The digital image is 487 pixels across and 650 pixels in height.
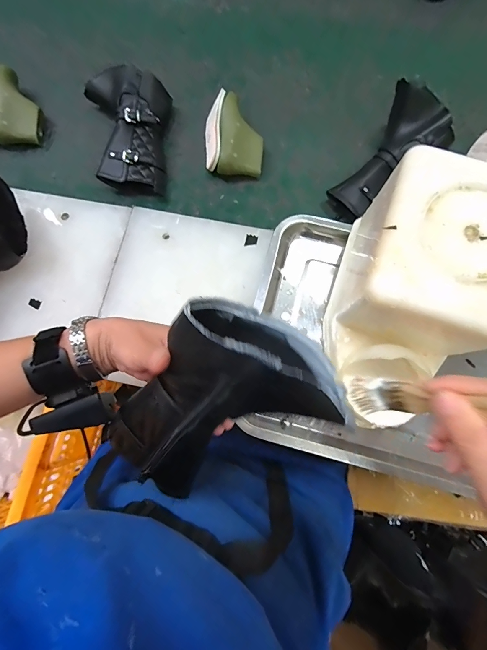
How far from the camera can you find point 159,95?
53.9cm

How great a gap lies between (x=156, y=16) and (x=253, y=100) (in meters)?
0.270

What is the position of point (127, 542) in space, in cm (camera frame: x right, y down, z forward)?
(-7.4, 13.8, 21.4)

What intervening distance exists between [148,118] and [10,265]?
0.302 m

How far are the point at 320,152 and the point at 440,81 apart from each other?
25.8 cm

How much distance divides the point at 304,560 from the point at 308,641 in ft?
0.234

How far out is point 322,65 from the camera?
0.586 metres

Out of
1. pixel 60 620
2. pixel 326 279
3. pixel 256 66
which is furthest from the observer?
pixel 256 66

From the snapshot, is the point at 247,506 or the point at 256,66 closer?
the point at 247,506

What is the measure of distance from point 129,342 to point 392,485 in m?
0.467

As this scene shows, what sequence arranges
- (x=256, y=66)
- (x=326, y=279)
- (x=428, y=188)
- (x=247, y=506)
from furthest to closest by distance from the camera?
(x=256, y=66) > (x=326, y=279) > (x=247, y=506) > (x=428, y=188)

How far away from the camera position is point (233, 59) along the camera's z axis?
23.29 inches

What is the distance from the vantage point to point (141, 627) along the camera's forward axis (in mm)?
163

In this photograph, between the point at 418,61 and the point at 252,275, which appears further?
the point at 418,61

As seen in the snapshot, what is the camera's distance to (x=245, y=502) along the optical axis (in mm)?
361

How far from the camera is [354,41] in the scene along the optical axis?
1.983ft

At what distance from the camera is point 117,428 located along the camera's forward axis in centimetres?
30.6

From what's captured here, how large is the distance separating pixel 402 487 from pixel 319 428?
229 millimetres

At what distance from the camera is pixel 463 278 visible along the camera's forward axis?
0.267m

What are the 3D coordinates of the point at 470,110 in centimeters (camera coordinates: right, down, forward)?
(38.1, -36.0, 56.4)

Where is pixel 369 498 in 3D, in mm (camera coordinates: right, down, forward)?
(192, 263, 509)

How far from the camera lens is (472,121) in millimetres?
558

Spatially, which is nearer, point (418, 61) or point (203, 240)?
point (203, 240)
